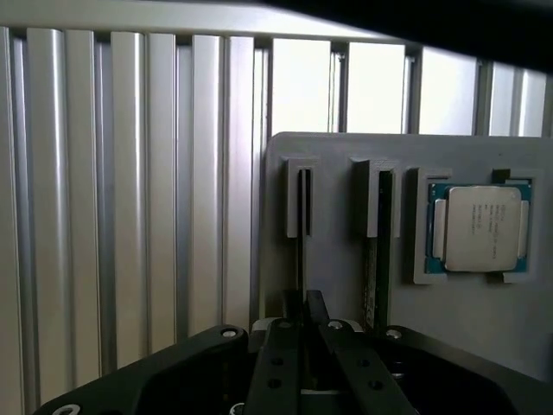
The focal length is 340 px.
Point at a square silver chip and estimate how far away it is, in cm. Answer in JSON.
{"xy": [482, 226], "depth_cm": 16.3}
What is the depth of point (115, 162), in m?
0.174
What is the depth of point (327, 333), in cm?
10.7
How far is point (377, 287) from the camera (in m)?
0.160
